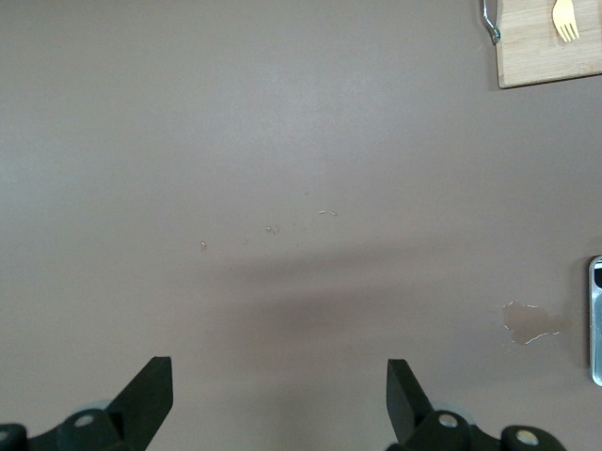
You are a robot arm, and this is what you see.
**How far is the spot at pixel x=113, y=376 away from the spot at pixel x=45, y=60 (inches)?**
Approximately 19 inches

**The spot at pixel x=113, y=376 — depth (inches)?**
Approximately 23 inches

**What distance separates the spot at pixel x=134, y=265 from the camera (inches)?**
Approximately 22 inches

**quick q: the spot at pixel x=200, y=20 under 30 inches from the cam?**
Yes

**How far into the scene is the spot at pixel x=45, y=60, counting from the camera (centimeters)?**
Approximately 52 centimeters

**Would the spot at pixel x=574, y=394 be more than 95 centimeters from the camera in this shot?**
No

